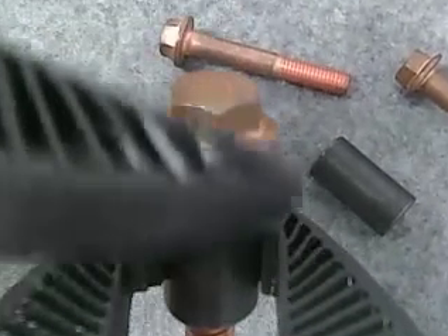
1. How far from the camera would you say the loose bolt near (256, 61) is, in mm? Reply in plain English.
The camera sees the loose bolt near (256, 61) at a depth of 245 mm.
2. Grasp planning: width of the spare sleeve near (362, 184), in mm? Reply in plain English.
Edge to edge, the spare sleeve near (362, 184) spans 18 mm.
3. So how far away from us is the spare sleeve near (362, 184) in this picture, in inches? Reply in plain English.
The z-distance from the camera to the spare sleeve near (362, 184) is 8.6 in.
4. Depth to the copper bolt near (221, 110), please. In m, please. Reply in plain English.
The copper bolt near (221, 110) appears at a camera distance of 0.093 m.
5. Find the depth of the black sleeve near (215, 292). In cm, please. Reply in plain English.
The z-distance from the camera to the black sleeve near (215, 292) is 11.7 cm.
